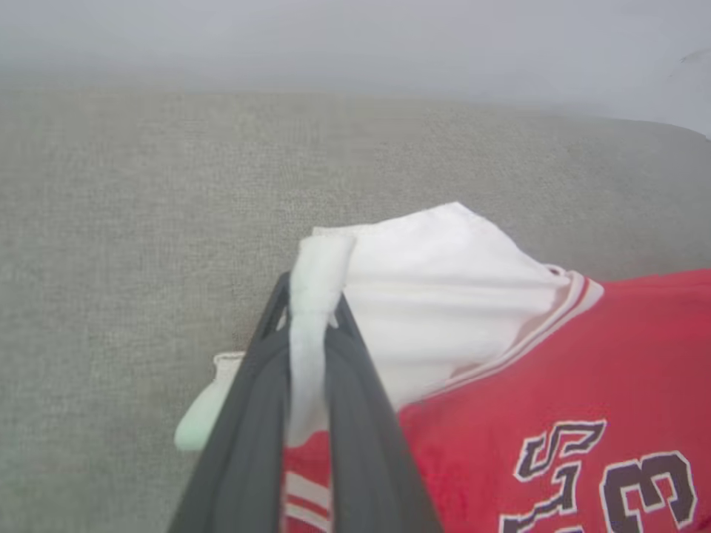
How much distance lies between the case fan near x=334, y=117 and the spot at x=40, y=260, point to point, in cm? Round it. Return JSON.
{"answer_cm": null}

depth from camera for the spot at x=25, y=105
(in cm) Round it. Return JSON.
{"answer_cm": 25}

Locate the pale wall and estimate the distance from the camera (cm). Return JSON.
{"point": [297, 37], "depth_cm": 43}

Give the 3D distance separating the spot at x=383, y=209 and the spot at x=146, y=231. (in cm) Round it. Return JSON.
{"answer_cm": 17}

